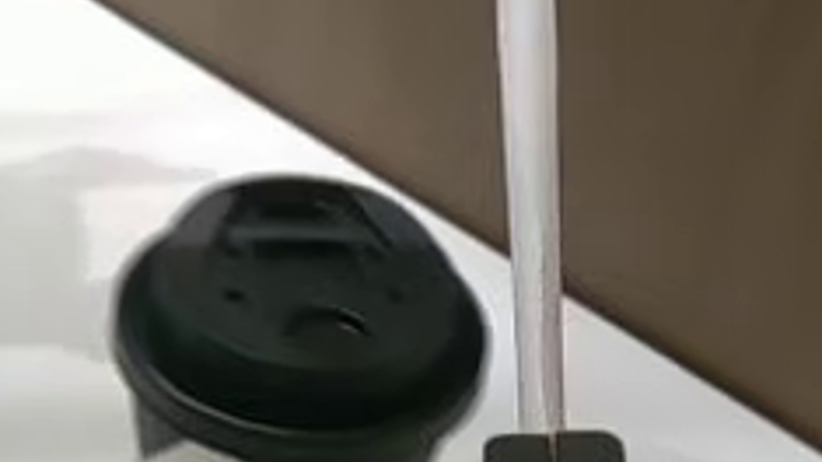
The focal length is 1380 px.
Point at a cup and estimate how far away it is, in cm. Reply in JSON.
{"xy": [295, 330], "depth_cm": 30.7}
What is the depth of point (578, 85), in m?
0.484
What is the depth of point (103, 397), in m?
0.429
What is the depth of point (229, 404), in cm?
29.8
